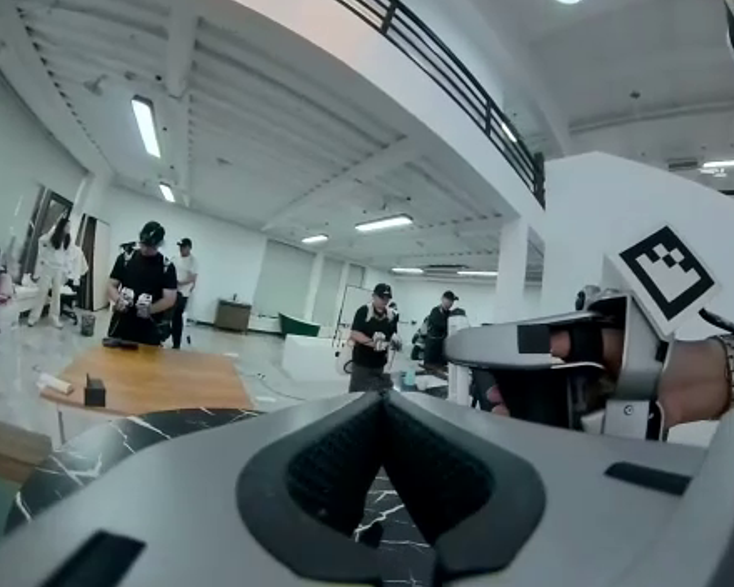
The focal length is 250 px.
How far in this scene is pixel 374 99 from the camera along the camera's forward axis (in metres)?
1.32

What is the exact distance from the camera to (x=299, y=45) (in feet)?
3.25

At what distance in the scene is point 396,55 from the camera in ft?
4.21

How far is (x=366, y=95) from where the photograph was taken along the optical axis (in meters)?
1.30

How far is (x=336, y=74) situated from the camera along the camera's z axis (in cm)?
117.1

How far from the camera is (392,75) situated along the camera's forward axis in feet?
4.25

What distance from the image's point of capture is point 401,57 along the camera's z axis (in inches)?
51.26

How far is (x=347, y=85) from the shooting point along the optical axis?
1.25 m
